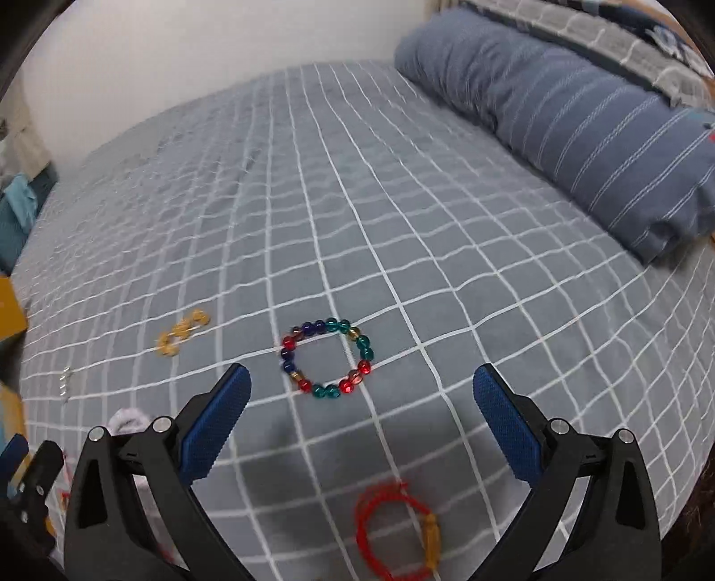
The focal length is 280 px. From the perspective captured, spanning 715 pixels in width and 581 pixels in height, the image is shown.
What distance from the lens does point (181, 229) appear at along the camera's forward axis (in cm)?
30.3

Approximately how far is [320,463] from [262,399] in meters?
0.059

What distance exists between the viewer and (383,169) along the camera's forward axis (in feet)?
1.175

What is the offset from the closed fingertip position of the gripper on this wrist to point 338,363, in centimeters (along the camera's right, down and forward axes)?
(-2.0, 1.4, 6.0)

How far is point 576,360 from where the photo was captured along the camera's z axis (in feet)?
0.573

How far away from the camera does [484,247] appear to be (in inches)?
9.79

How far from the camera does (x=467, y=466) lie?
141mm

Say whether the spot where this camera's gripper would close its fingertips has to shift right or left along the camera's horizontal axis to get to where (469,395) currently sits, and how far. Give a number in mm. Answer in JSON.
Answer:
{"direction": "right", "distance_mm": 71}

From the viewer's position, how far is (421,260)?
0.800 feet

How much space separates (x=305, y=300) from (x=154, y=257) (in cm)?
22.9

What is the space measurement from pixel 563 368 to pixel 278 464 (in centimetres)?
22.2

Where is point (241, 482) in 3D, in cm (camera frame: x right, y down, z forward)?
(-8.1, 12.5, 13.4)

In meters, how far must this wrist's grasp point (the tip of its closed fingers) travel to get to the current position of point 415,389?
0.064

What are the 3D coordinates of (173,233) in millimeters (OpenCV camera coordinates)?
(-258, -78, 299)

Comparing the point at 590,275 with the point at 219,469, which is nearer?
the point at 219,469

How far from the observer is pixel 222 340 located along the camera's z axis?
0.199 m

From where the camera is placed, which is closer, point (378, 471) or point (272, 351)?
point (378, 471)

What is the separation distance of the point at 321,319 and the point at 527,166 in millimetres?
422

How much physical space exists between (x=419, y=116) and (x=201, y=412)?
2.058ft

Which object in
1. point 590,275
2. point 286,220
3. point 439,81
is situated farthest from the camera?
point 439,81

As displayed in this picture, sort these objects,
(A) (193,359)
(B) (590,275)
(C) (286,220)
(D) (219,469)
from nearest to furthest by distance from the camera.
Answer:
(D) (219,469) < (A) (193,359) < (B) (590,275) < (C) (286,220)

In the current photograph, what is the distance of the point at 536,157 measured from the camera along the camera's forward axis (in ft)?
1.101

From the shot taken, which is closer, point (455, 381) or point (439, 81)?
point (455, 381)

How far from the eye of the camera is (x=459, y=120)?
0.504m

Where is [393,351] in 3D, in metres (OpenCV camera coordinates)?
(0.020, 0.043, 0.193)

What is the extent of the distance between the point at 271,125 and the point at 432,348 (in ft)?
1.923

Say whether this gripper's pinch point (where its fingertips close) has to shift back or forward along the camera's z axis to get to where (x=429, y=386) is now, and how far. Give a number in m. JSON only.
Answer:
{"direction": "forward", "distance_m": 0.047}
